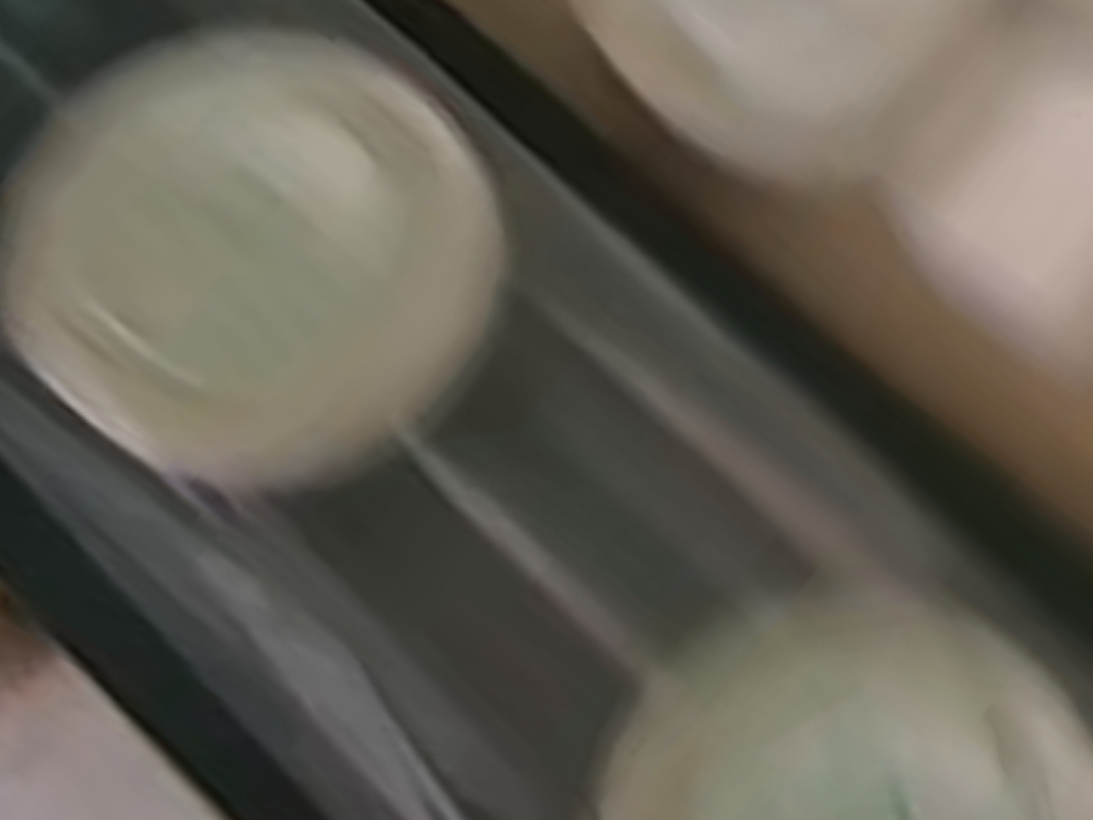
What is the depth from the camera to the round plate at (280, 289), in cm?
51.0
